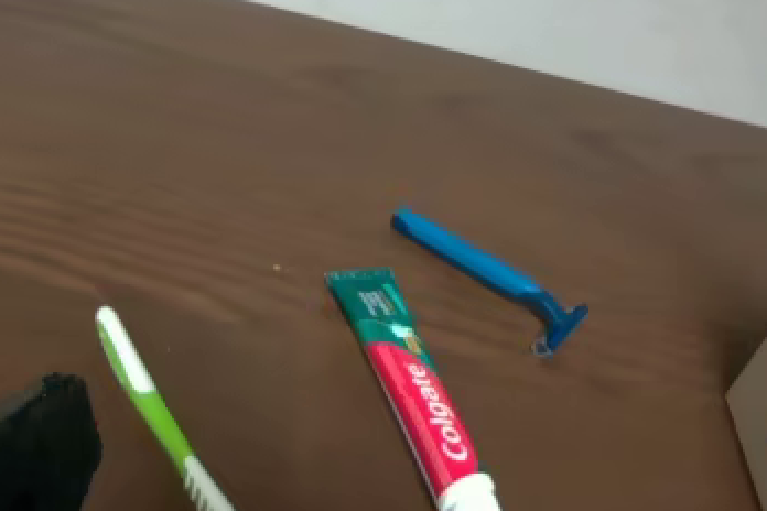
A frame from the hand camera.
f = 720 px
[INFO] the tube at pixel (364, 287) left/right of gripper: Left.
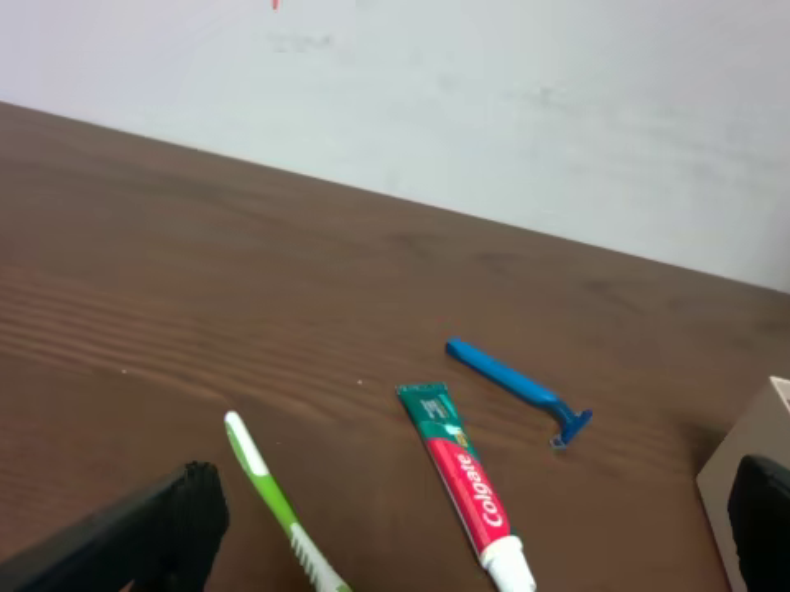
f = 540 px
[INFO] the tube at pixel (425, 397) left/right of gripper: Left.
